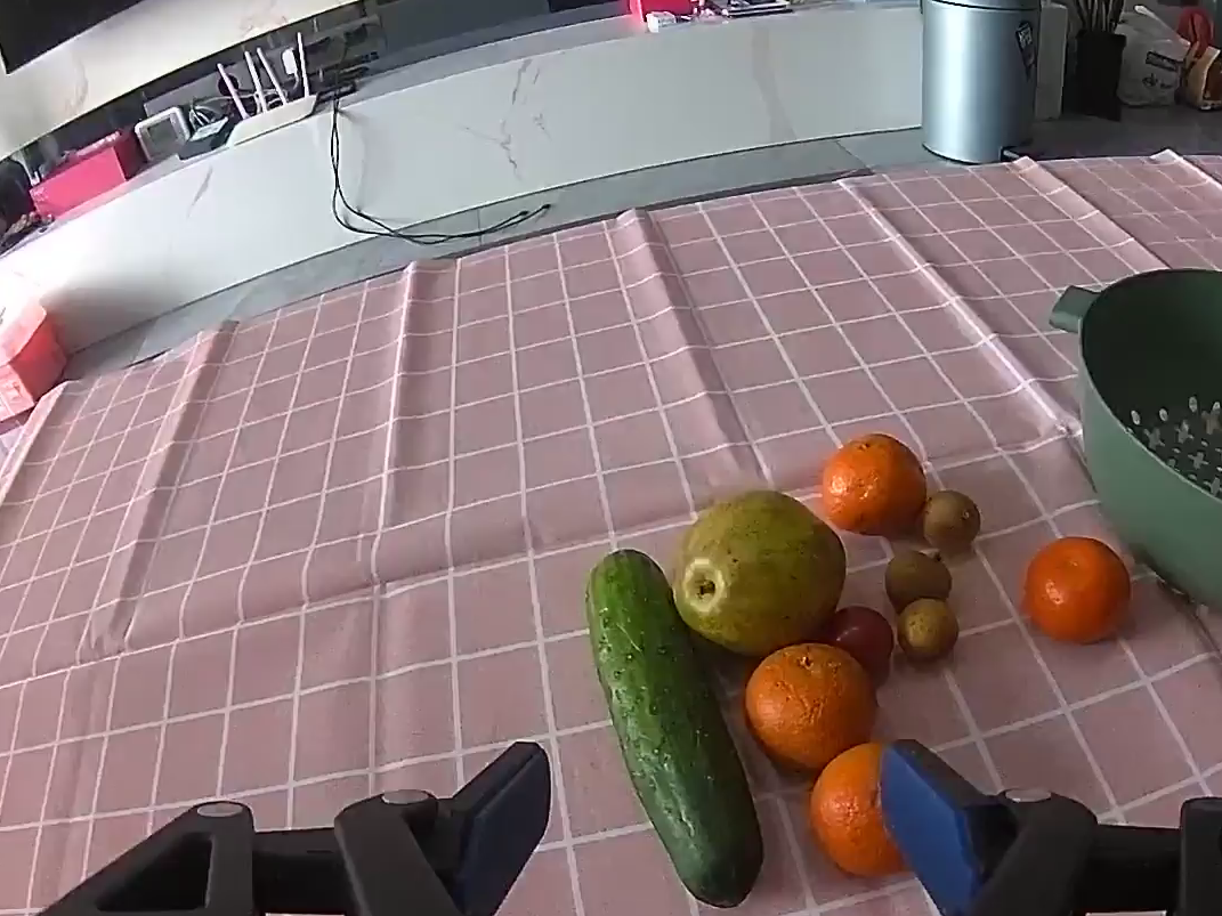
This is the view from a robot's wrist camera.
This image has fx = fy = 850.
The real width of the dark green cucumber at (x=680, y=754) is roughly 3.6 centimeters.
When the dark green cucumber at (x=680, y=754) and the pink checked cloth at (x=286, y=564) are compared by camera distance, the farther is the pink checked cloth.
